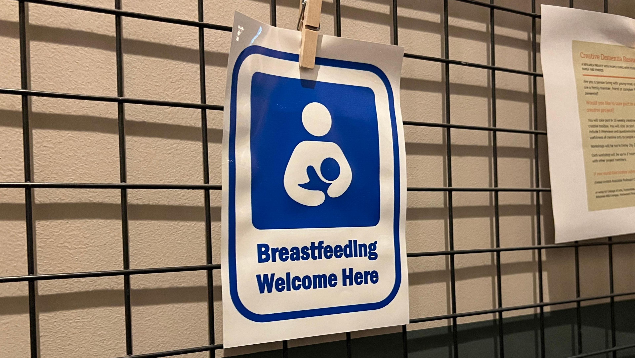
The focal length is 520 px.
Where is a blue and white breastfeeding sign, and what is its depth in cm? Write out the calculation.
Pixel: (310, 188)
Edge pixels: (298, 33), (313, 333)
Apparent span = sqrt((313 - 298)**2 + (333 - 33)**2) = 300 px
Real span ~ 28.8 cm
Depth = focal length * real span / apparent span = 520 * 28.8 / 300 = 49.9 cm
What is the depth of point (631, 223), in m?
0.649
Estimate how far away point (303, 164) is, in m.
0.499
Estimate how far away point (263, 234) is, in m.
0.483
